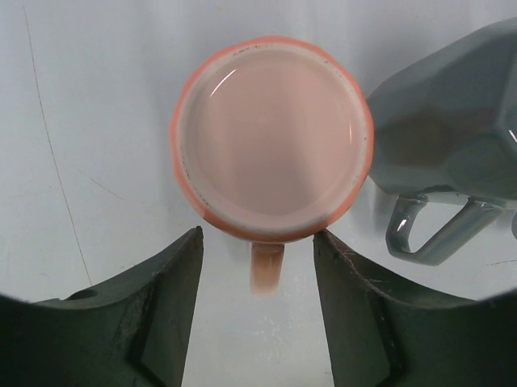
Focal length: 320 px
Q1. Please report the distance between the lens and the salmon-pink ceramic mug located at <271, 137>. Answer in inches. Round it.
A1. 5 inches

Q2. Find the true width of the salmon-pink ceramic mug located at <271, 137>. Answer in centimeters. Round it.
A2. 8 centimeters

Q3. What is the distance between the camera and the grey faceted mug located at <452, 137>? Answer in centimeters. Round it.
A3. 12 centimeters

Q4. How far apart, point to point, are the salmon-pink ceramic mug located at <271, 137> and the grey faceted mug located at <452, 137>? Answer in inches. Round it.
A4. 3 inches

